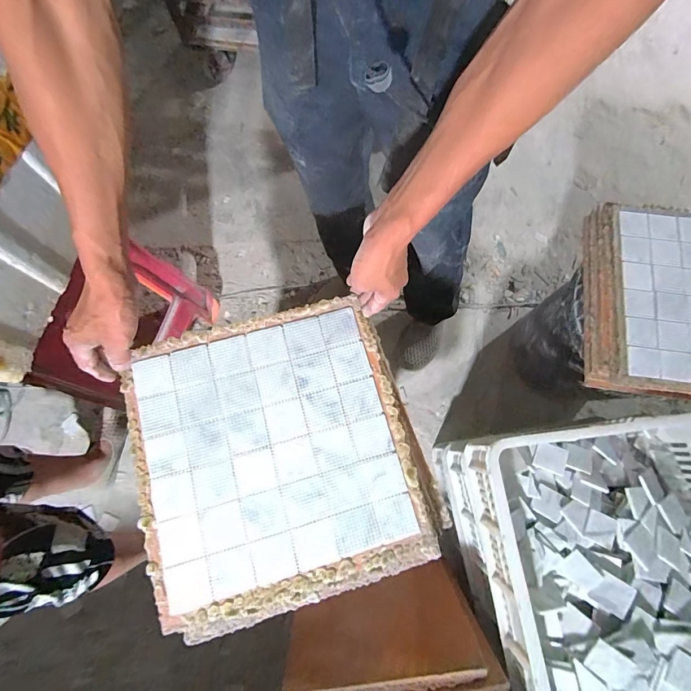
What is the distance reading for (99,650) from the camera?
727 mm

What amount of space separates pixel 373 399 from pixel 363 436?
0.049 metres

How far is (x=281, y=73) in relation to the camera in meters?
0.433

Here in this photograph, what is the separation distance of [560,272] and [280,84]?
889mm

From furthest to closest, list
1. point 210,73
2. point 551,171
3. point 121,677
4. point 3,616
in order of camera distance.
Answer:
point 210,73 > point 551,171 > point 121,677 > point 3,616

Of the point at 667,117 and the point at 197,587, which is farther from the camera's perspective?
the point at 667,117

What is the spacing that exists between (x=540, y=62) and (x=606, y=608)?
657 mm

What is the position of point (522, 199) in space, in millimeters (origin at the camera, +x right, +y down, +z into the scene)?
(524, -434, 1033)

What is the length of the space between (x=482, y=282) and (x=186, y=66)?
113.8 centimetres

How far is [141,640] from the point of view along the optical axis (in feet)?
2.393

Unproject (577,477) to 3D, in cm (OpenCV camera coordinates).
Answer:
(38.0, 21.7, 57.2)

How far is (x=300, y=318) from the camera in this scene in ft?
1.567

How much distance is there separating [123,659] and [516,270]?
4.287 feet

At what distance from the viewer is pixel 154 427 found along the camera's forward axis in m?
0.436

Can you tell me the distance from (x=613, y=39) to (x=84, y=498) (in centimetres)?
120.1

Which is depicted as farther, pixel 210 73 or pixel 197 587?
pixel 210 73

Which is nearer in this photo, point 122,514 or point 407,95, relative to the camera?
point 407,95

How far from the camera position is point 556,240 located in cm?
102.2

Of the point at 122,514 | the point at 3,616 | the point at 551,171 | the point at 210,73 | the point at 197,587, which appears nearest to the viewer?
the point at 197,587

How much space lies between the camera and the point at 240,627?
0.406 metres

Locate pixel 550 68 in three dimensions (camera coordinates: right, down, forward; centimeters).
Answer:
(14.1, -19.1, 24.1)

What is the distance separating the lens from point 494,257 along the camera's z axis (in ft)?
3.351

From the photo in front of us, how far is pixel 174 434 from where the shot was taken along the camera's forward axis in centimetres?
43.4
